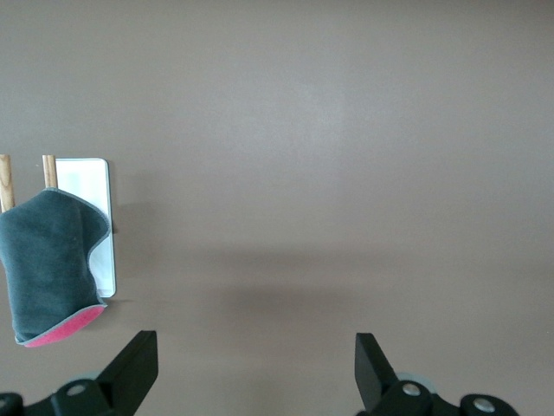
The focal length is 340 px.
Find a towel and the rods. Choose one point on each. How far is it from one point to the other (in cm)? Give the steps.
Towel: at (48, 260), depth ≈ 47.2 cm
Rods: at (49, 170), depth ≈ 46.9 cm
Difference across the image ≈ 12.7 cm
Depth difference = 47.2 - 46.9 = 0.3 cm
Straight-line distance = √(difference across the image² + depth difference²) = √(12.7² + 0.3²) = 12.7 cm
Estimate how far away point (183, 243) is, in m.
0.57
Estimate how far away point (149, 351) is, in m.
0.14
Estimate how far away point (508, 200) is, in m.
0.54
